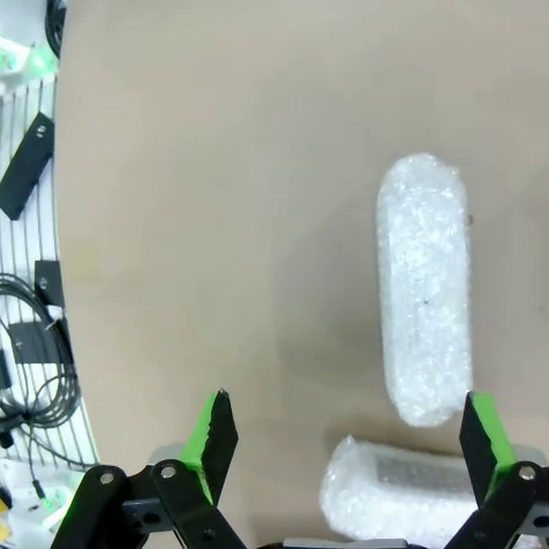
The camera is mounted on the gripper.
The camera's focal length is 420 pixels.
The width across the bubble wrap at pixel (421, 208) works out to 0.054 m.
